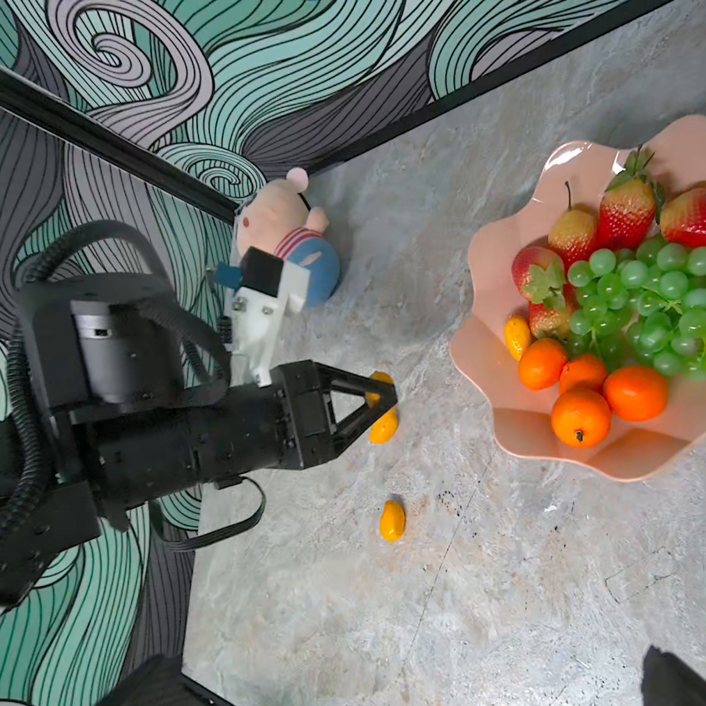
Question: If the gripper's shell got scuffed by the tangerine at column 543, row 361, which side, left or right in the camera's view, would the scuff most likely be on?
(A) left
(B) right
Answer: (B) right

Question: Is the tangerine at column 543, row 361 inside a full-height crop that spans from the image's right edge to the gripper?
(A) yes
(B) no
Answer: (A) yes

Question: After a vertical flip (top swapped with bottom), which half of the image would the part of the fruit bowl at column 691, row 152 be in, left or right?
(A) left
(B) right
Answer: (B) right

